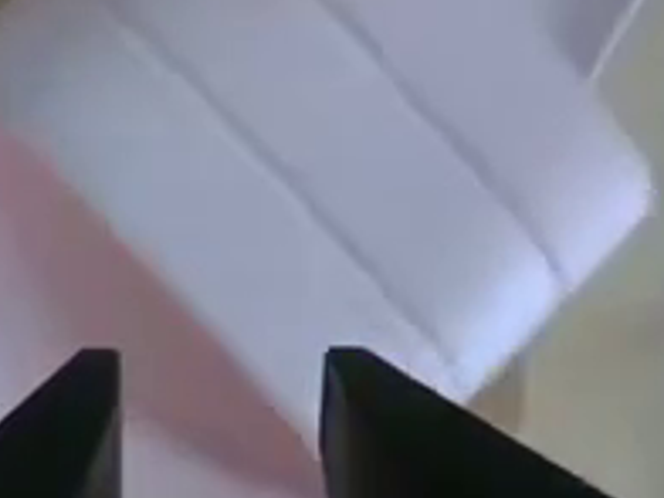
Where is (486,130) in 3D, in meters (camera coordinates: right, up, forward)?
(0.022, 0.018, 0.168)

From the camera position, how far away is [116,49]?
14.8 centimetres

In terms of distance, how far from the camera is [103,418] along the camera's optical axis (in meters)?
0.086

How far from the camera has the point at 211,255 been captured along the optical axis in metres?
0.152

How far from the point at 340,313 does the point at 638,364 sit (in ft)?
0.418

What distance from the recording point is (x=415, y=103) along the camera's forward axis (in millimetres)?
164

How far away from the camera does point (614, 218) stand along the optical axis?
0.590 feet

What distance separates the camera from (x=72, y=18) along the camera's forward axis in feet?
0.484

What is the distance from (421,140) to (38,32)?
5.7cm

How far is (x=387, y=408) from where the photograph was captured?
92mm

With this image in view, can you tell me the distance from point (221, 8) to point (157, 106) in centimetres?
1.8

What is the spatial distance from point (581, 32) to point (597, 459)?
0.093 metres

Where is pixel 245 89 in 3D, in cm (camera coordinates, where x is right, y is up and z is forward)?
(-1.3, 2.3, 15.5)

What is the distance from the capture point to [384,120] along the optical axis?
0.162 metres

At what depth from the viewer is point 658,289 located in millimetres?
274

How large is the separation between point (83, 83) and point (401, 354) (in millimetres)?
60

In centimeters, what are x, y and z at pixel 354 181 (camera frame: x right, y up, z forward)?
(0.2, 1.0, 16.0)
